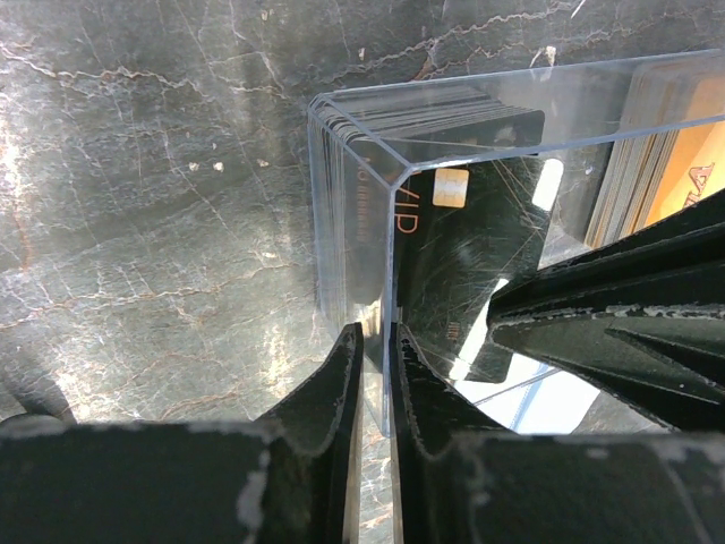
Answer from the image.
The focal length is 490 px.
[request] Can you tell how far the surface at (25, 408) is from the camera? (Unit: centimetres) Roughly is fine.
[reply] 17 centimetres
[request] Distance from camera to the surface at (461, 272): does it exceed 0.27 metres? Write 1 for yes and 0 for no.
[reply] 0
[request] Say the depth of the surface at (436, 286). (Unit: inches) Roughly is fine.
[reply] 6 inches
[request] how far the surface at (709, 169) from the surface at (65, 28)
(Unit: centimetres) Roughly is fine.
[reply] 23 centimetres
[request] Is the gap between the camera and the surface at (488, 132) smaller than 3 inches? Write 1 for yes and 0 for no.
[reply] 0
